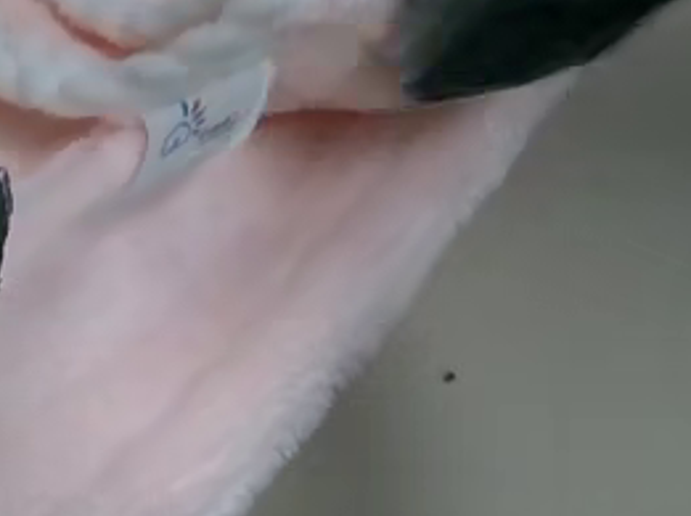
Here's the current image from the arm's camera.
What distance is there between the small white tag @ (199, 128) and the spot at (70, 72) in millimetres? Approximately 23 mm
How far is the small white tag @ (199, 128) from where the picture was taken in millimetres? Approximately 165 mm
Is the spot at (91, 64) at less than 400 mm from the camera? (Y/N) Y
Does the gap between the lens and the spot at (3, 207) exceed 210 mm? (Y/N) N
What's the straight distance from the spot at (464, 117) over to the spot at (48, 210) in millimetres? Approximately 73 mm
